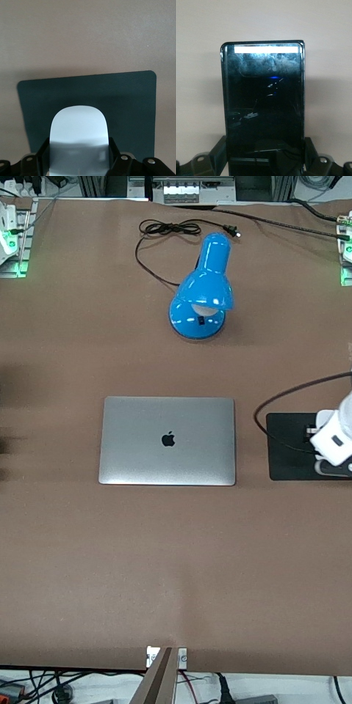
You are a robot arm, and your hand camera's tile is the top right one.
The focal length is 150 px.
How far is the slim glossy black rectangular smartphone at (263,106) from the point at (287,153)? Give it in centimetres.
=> Straight line: 4.8cm.
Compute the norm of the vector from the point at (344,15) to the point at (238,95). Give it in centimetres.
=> 13.2cm
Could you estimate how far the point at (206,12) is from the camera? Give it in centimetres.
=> About 16.2cm from the camera.
